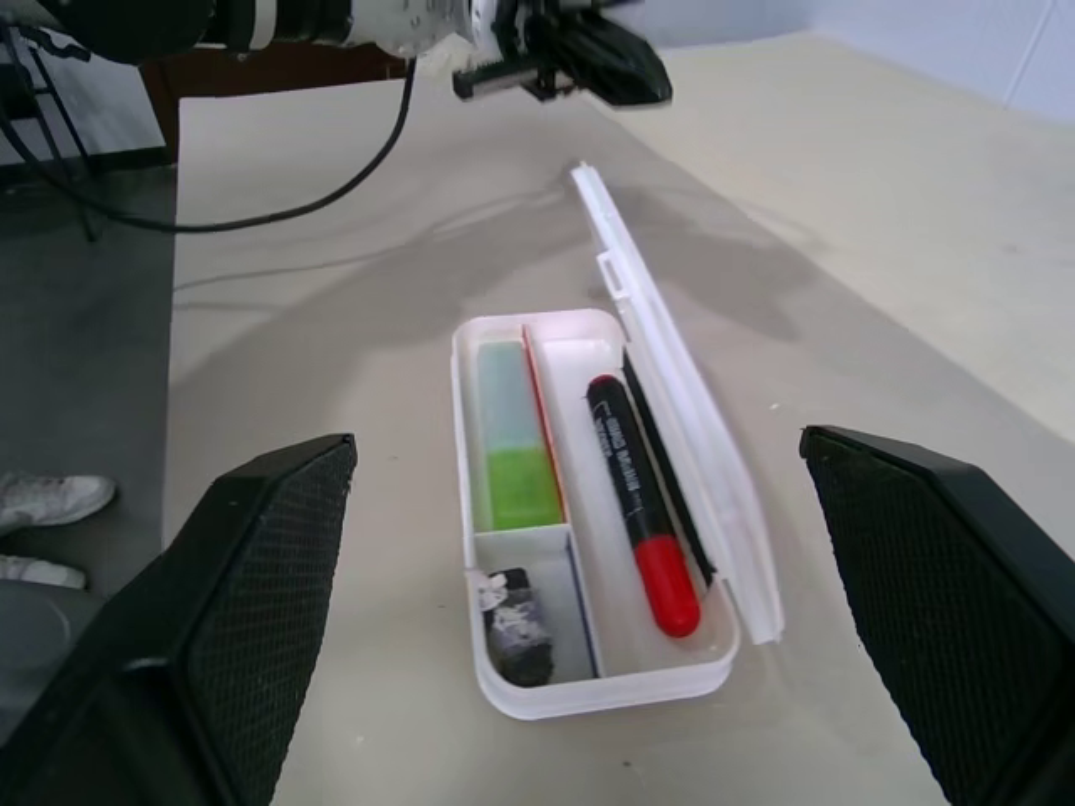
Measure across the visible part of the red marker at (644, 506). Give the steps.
True size ≈ 1.6 cm
Edges: (623, 513), (663, 500)
Size in the image = sqrt((663 - 623)^2 + (513 - 500)^2) = 42 px
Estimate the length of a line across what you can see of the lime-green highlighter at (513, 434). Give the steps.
True size ≈ 2.6 cm
Edges: (483, 439), (543, 430)
Size in the image = sqrt((543 - 483)^2 + (439 - 430)^2) = 61 px
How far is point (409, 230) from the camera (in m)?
0.455
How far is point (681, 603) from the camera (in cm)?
22.1
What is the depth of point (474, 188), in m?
0.500
